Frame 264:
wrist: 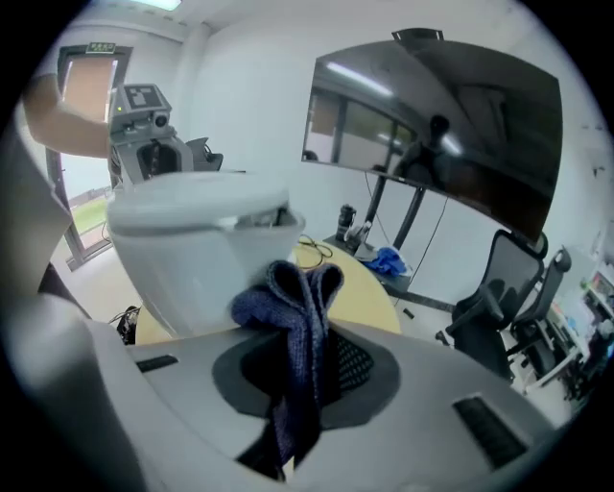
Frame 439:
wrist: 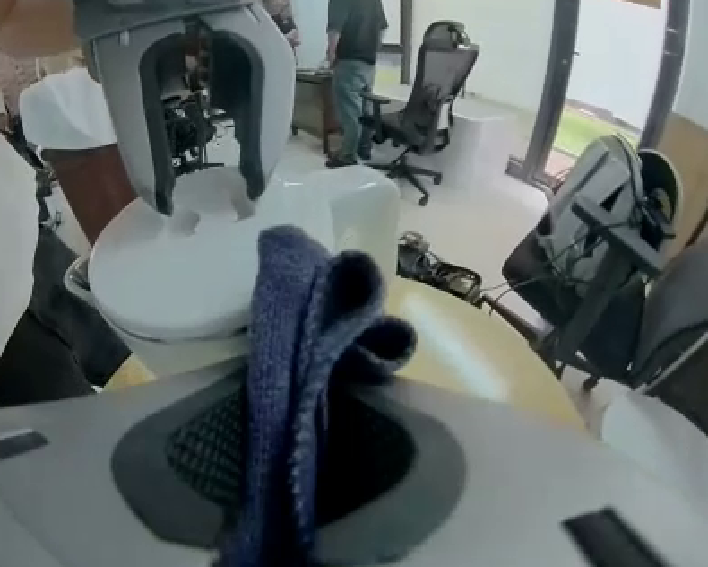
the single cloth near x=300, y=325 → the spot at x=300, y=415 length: 2.9 cm.
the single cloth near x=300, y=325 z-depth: 8.6 cm.
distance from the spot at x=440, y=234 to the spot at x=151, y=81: 174.4 cm.
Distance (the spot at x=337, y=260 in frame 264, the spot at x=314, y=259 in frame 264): 7.7 cm.
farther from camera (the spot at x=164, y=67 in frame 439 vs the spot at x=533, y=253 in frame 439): The spot at x=533, y=253 in frame 439.
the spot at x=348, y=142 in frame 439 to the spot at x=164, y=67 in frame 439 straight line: 210.6 cm.
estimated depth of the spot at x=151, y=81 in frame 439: 8.0 cm.
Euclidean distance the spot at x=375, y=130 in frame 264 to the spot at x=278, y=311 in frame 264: 74.7 cm.
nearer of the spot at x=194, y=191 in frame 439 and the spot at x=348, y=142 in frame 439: The spot at x=194, y=191 in frame 439.
